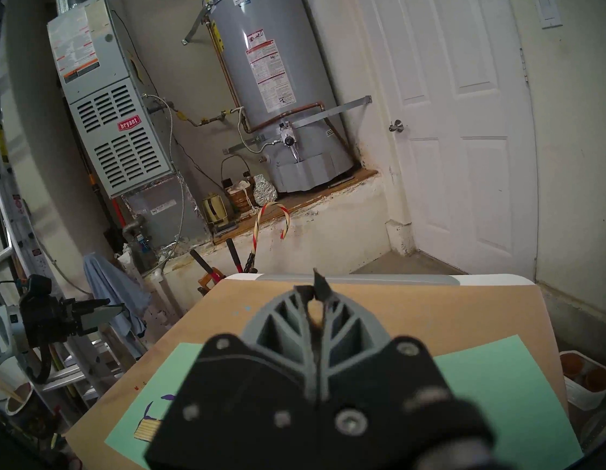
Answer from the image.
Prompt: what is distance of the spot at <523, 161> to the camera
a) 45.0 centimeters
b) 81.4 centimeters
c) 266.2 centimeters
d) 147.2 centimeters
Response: b

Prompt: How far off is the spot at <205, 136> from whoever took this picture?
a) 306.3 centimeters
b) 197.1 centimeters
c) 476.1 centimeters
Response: b

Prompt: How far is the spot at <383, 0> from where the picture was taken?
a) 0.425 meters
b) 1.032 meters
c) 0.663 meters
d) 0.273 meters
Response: b

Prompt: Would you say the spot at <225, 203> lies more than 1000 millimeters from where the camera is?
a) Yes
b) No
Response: a

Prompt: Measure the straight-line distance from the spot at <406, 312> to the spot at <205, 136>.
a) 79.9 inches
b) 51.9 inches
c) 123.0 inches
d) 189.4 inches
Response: a

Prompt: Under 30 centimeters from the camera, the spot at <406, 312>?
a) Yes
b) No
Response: b

